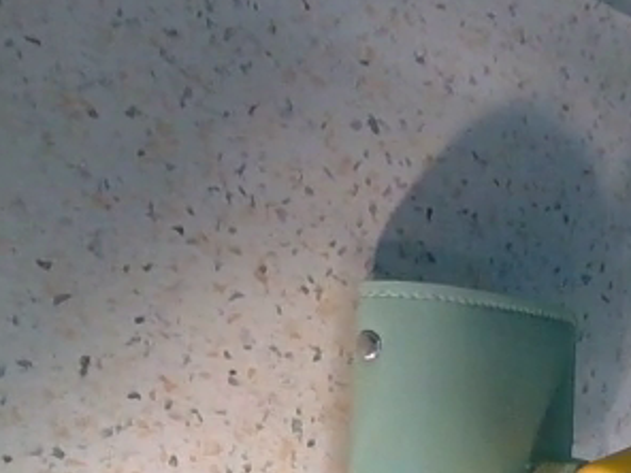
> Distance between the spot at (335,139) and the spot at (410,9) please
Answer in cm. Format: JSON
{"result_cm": 4.6}
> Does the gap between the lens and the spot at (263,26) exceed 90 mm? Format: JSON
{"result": true}
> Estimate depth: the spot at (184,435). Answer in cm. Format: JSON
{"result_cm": 17.7}
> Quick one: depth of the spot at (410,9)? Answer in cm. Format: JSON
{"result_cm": 22.8}
